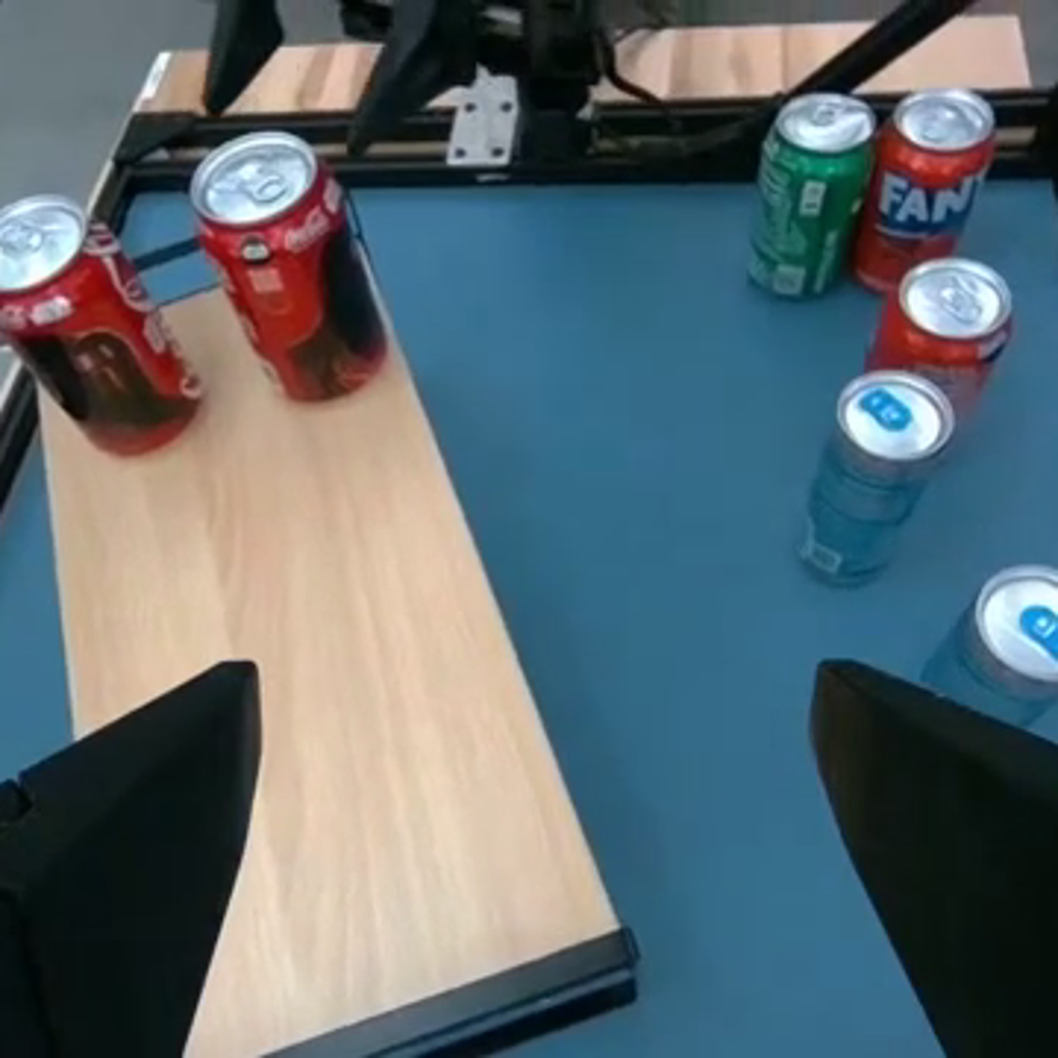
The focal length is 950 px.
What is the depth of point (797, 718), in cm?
54.3
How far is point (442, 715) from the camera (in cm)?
40.3
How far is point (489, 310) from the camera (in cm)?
71.2
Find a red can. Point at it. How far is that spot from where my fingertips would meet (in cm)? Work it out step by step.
Where the fingertips would meet: pixel (538, 707), depth ≈ 11.0 cm
Red can: pixel (941, 133), depth ≈ 55.9 cm
Ahead = object depth - fingertip depth = 55.9 - 11.0 = 44.9 cm
Right of the fingertips ≈ 28.1 cm
Down from the fingertips ≈ -26.0 cm
Distance = √(ahead² + right² + down²) = √(44.9² + 28.1² + (-26.0)²) = 59.0 cm
